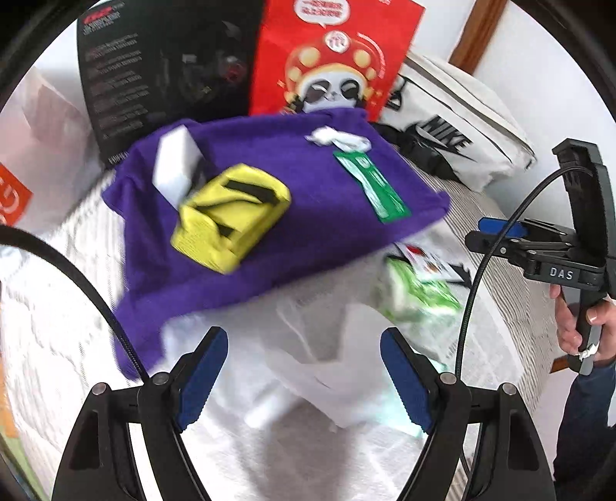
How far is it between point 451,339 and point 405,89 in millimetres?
386

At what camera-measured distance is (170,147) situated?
0.580ft

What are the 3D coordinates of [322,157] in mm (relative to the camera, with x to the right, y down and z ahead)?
(24, -144, 287)

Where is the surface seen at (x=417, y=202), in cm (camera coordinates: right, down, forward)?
(14.3, -8.1, 26.7)

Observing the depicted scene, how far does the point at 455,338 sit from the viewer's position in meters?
0.208

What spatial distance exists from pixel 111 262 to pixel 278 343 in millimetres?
177

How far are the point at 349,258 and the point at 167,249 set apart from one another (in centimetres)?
16.3

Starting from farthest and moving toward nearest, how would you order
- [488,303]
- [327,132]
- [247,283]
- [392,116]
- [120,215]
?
1. [392,116]
2. [327,132]
3. [488,303]
4. [120,215]
5. [247,283]

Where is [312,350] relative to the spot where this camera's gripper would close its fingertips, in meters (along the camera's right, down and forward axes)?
(0.006, 0.029, 0.047)

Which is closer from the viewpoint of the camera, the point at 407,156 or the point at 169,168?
the point at 169,168

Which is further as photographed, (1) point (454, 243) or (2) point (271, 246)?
(1) point (454, 243)

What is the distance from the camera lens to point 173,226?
0.197m

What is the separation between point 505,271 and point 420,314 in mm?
256

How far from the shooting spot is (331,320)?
7.59 inches

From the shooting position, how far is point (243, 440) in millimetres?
134

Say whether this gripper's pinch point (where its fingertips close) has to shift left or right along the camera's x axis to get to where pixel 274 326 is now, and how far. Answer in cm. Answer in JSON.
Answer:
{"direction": "left", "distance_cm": 2.3}

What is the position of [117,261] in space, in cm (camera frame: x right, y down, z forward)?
(-17.7, -0.5, 17.4)

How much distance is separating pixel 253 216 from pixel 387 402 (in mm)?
189

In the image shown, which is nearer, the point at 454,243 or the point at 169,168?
the point at 169,168

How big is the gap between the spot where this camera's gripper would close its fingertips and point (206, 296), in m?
0.070

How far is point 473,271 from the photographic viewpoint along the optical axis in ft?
0.849

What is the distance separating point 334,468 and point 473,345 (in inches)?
7.68

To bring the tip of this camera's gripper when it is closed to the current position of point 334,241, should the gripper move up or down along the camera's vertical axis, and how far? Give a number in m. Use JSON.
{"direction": "up", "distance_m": 0.055}

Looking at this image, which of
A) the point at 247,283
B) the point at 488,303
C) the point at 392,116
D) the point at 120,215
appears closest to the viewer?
the point at 247,283

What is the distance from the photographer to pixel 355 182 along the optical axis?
27.7 centimetres

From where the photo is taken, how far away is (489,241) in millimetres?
155

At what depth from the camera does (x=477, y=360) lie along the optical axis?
0.198 metres
